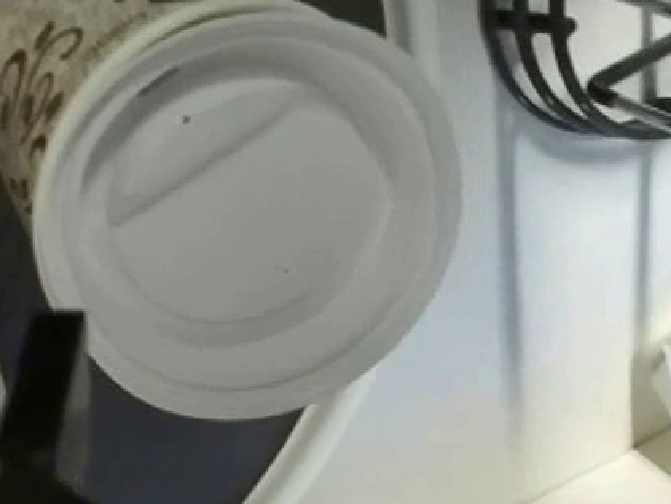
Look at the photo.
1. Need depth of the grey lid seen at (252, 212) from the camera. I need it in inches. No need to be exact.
The camera is separated from the grey lid seen at (252, 212) by 11 in.
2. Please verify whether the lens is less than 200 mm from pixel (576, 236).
no
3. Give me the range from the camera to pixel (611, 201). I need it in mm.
The camera sees pixel (611, 201) at a depth of 538 mm.
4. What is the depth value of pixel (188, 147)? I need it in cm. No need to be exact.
Pixel (188, 147) is at a depth of 25 cm.
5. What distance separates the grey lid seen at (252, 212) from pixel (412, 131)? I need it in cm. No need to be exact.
The grey lid seen at (252, 212) and pixel (412, 131) sit about 4 cm from each other.
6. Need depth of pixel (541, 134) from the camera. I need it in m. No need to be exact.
The range from the camera to pixel (541, 134) is 0.50 m.
